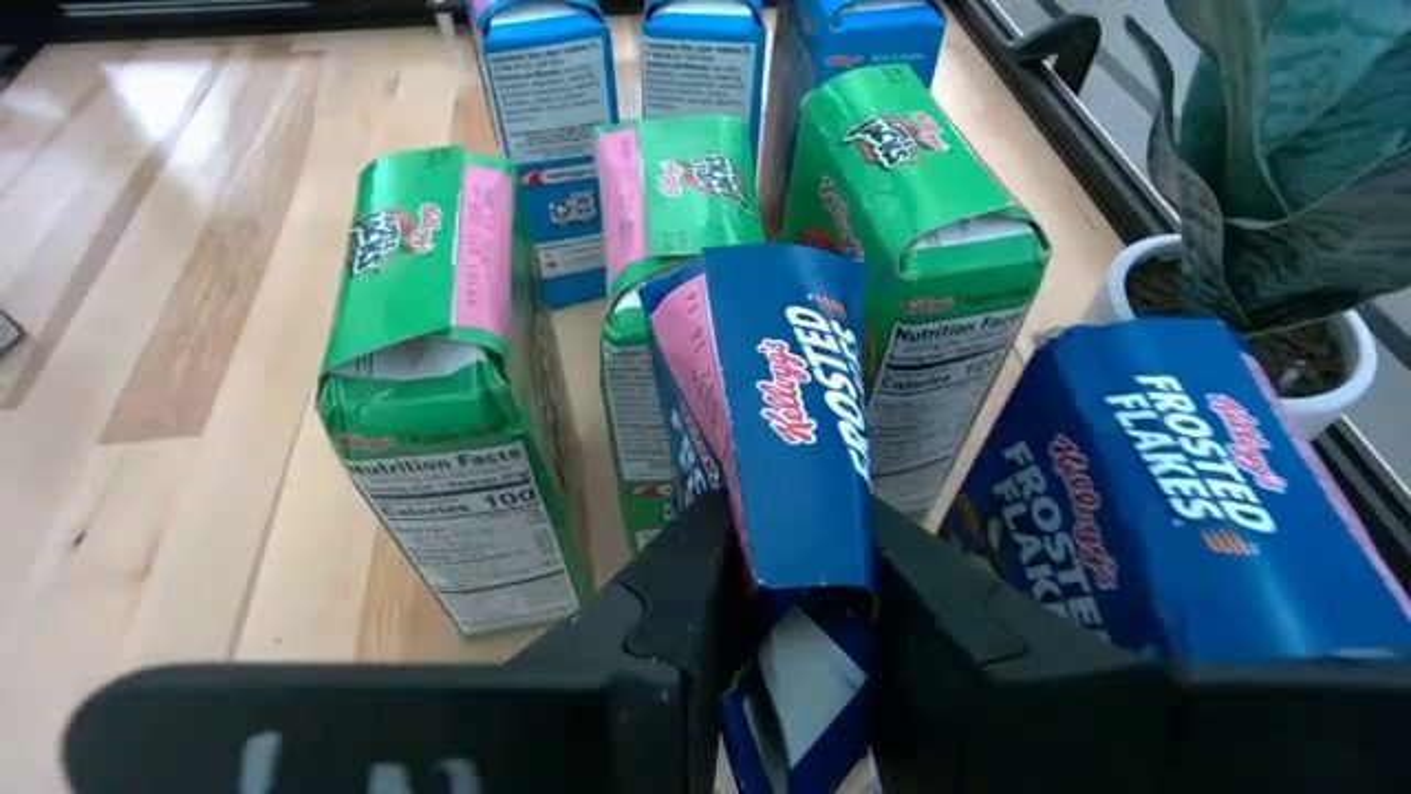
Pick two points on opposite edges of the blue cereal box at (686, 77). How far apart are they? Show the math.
Physical span ≈ 4.0 cm
Opposite edges: (642, 77), (761, 77)
Apparent span = 761 - 642 = 119 px
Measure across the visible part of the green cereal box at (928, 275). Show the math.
Physical span ≈ 9.4 cm
Opposite edges: (855, 69), (976, 410)
Apparent span = sqrt((976 - 855)^2 + (410 - 69)^2) = 362 px
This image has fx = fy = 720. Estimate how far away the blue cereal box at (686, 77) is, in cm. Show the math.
Distance = focal length * physical span / apparent span = 720 * 4.0 / 119 = 24.2 cm
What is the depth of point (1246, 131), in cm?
21.9
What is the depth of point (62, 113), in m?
0.449
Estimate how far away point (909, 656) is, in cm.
7.6
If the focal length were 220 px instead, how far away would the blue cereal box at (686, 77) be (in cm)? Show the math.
Distance = focal length * physical span / apparent span = 220 * 4.0 / 119 = 7.4 cm
